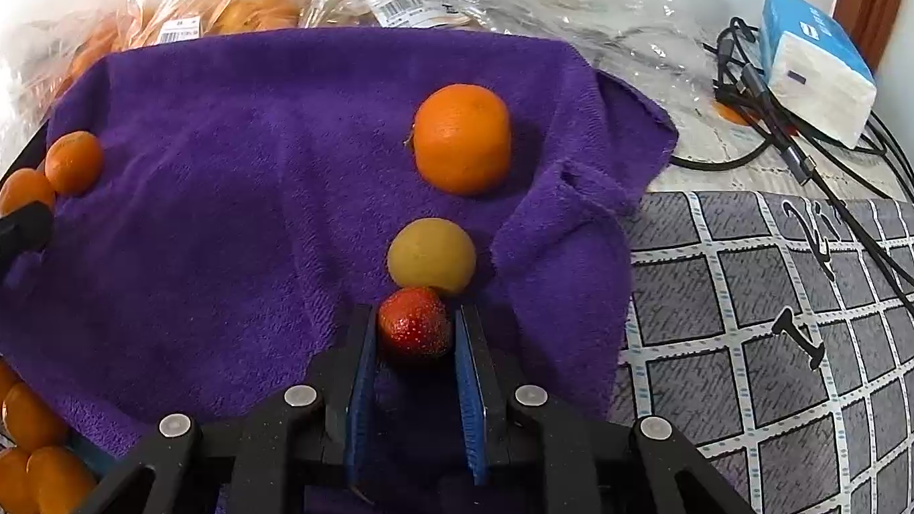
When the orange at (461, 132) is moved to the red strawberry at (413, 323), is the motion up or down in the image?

Down.

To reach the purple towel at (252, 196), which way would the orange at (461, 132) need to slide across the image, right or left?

Left.

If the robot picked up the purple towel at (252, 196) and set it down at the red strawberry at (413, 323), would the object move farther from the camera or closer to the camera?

Closer.

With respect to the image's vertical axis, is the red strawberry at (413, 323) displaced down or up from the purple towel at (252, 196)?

Down.

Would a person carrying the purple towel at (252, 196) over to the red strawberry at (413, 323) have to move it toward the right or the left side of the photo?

Right.

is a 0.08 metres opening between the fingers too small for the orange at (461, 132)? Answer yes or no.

No.

